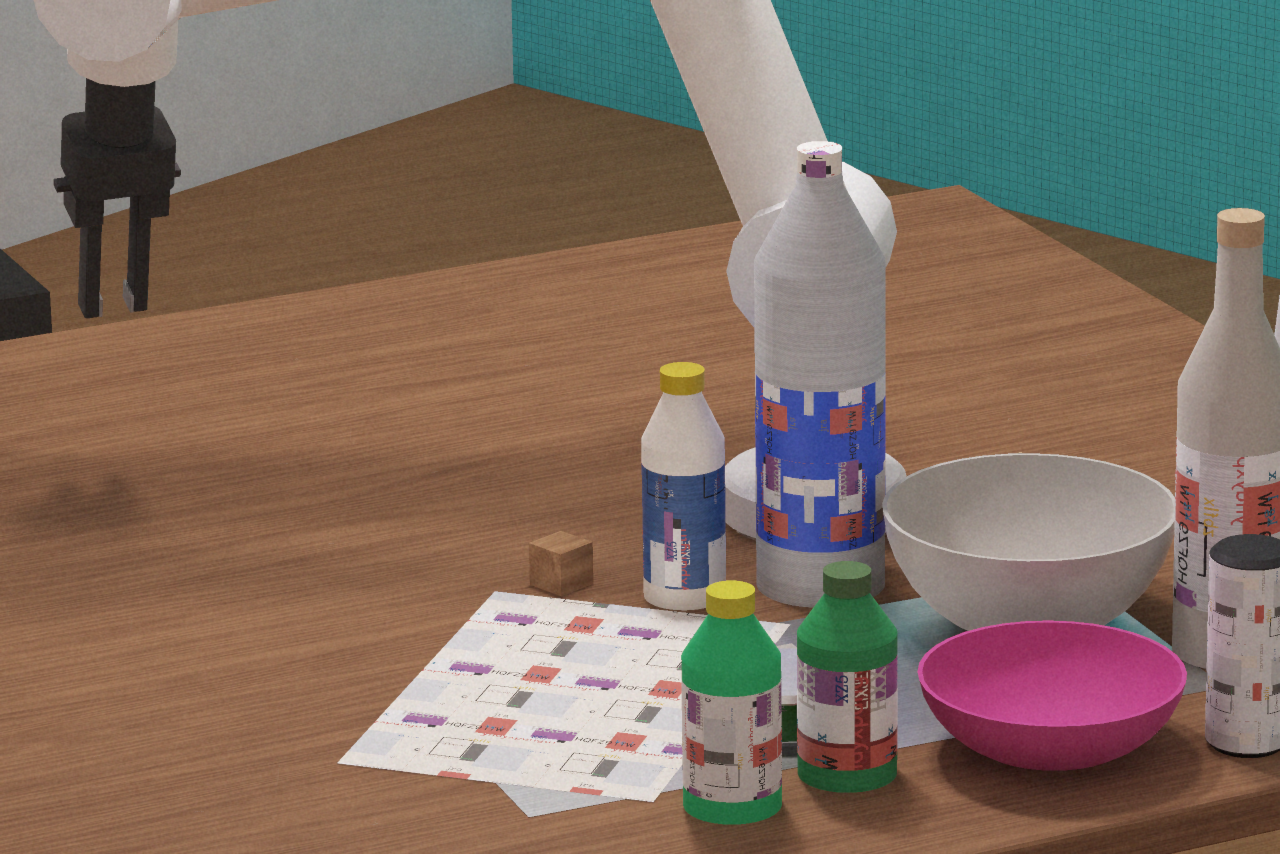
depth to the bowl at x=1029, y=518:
11.9 feet
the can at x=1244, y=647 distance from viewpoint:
10.9 feet
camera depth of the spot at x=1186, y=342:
13.4 feet
